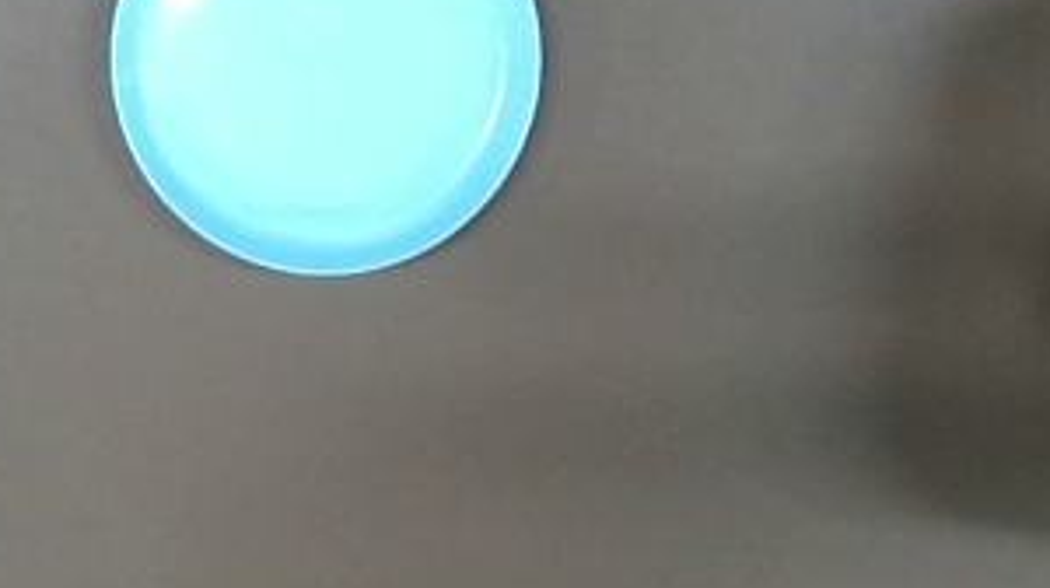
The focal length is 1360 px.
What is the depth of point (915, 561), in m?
0.65
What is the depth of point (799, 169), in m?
0.62
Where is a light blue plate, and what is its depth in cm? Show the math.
Position in the image: (323, 40)
Edge pixels: (113, 59), (540, 59)
Apparent span = 540 - 113 = 427 px
Real span ≈ 18.6 cm
Depth = focal length * real span / apparent span = 1360 * 18.6 / 427 = 59.2 cm
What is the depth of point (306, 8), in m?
0.60
